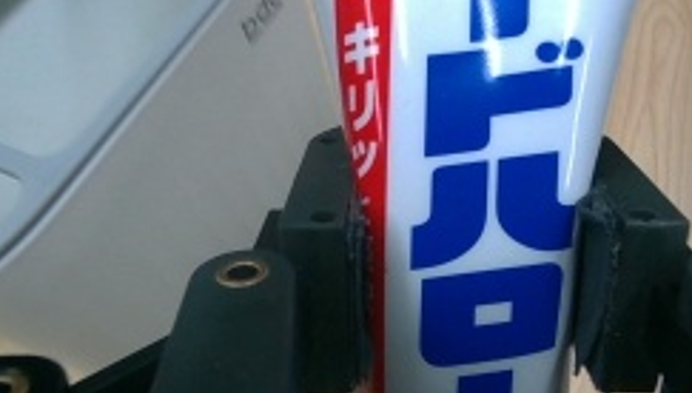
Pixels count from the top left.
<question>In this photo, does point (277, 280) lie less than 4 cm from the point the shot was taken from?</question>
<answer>No</answer>
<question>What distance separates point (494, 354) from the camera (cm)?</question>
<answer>8.9 cm</answer>
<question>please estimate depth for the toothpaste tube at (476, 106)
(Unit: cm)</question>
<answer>7.9 cm</answer>
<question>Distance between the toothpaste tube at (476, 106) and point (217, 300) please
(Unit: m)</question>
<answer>0.040 m</answer>
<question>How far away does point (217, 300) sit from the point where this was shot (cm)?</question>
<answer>7.1 cm</answer>
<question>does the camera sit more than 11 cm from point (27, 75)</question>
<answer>Yes</answer>
